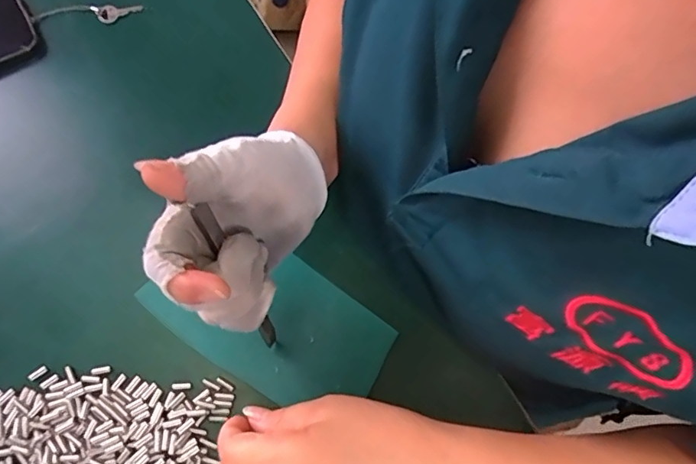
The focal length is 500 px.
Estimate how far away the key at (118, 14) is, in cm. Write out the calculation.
Edge pixels: (95, 12), (142, 11)
Actual size ≈ 4.3 cm
Size in pixels = sqrt((142 - 95)^2 + (12 - 11)^2) = 47 px
Depth = focal length * actual size / size in pixels = 500 * 4.3 / 47 = 45.7 cm
